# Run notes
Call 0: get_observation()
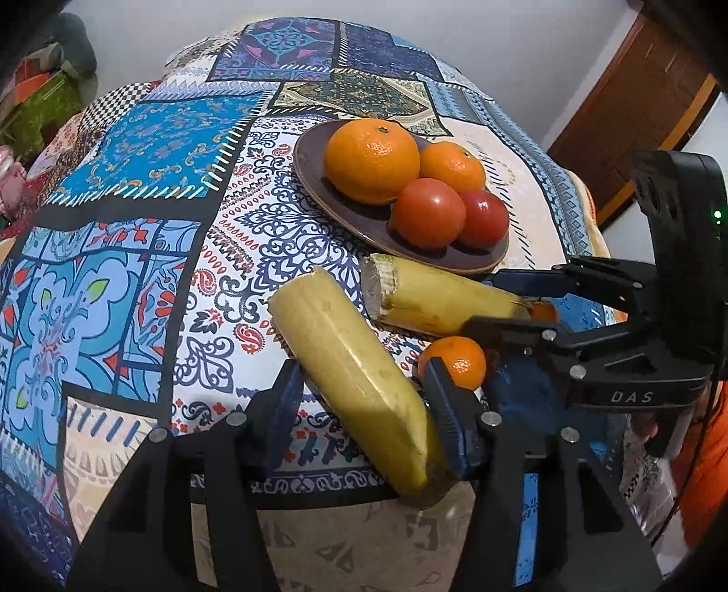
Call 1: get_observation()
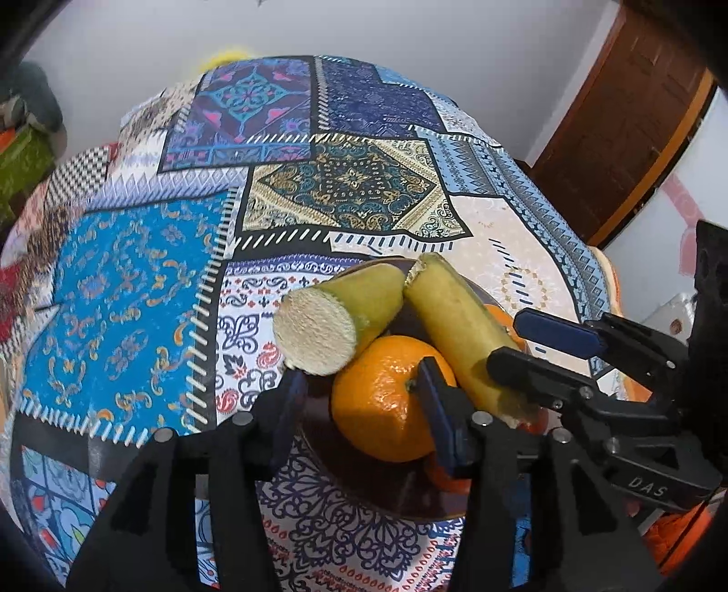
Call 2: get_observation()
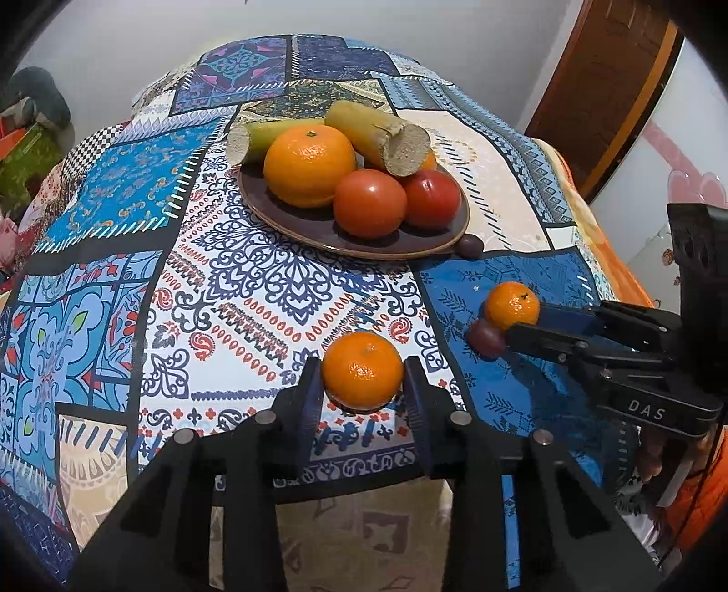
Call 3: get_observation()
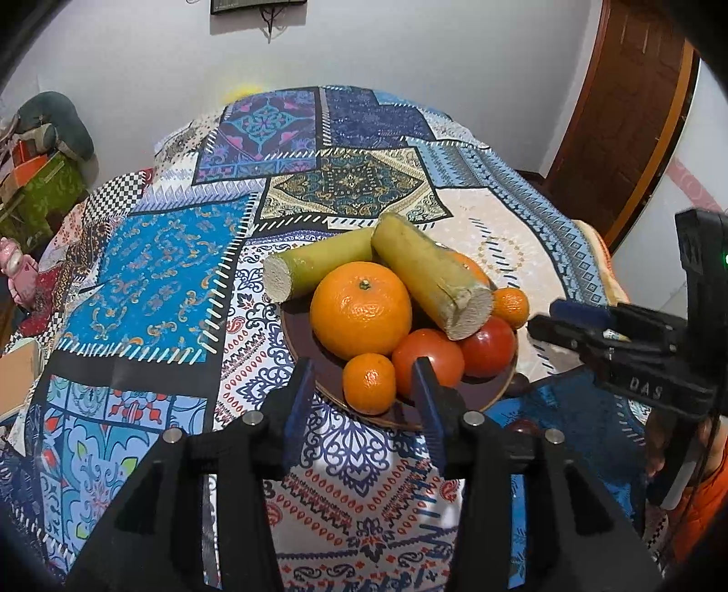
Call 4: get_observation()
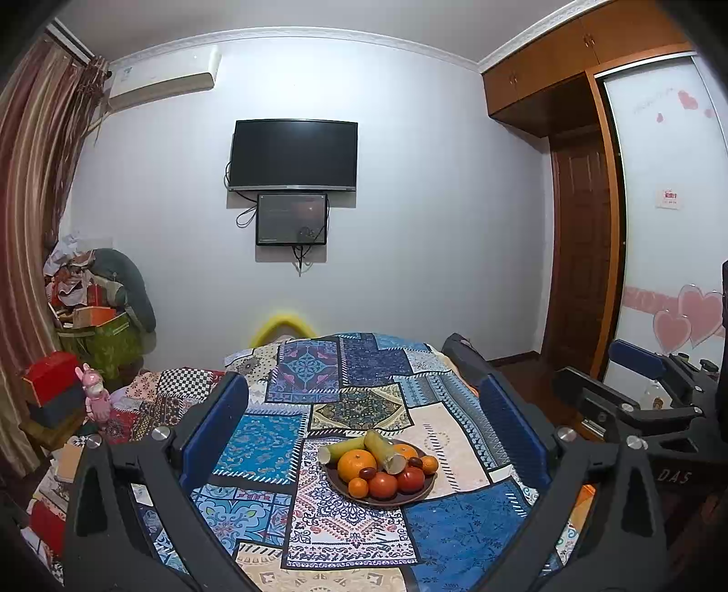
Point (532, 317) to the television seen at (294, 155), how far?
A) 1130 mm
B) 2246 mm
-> B
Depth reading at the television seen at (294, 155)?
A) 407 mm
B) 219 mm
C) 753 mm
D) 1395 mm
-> D
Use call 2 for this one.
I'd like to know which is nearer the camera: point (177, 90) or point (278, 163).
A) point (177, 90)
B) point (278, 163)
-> B
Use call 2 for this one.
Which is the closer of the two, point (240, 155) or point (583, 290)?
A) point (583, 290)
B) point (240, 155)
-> B
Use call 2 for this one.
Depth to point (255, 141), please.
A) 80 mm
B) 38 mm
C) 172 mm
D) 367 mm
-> C
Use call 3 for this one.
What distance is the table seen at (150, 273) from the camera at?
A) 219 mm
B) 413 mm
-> A
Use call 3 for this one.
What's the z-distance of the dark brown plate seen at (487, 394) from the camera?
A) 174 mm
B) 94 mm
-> A
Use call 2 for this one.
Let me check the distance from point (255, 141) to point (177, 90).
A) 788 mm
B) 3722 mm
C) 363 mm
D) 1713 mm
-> C
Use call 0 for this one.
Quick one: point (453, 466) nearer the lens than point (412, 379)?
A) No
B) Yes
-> B
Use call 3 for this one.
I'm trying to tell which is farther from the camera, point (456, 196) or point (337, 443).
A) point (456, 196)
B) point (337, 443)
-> A
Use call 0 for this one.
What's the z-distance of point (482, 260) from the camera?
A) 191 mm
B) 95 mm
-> A
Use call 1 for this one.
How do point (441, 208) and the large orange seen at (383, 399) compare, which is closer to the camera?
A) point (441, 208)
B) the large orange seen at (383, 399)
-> B
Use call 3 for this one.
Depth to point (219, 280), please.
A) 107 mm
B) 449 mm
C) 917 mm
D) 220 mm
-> D
